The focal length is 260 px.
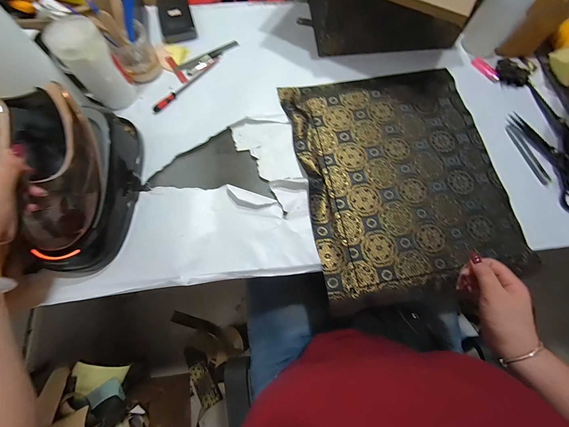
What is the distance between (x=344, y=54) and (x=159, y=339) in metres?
1.159

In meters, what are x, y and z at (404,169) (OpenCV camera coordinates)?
(0.240, -0.087, 0.509)

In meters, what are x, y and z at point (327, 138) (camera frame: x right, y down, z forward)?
(0.089, -0.157, 0.532)

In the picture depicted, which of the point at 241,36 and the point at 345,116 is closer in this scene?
the point at 345,116

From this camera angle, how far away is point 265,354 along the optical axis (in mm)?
557

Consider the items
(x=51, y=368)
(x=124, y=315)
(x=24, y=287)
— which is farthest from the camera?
(x=124, y=315)

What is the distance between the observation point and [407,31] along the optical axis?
573mm

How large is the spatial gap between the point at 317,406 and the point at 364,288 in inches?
8.20

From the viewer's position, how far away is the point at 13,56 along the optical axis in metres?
0.393

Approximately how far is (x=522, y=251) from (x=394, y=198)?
0.776ft

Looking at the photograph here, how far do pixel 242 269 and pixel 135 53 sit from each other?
505 mm

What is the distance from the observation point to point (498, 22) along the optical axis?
58.1 centimetres

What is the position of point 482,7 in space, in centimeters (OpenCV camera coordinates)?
(45.6, -47.4, 58.8)

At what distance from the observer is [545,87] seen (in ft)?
1.904

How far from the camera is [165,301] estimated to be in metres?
1.077

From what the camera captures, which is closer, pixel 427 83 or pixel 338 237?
pixel 338 237

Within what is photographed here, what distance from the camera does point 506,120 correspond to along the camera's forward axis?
0.565 metres

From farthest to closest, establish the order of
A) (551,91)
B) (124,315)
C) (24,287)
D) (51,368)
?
(124,315) > (51,368) > (551,91) > (24,287)

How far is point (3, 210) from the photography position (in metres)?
0.299

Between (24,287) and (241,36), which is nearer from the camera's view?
(24,287)

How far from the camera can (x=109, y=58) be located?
1.586 feet

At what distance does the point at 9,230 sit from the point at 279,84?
0.529 meters

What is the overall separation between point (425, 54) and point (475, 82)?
131 mm
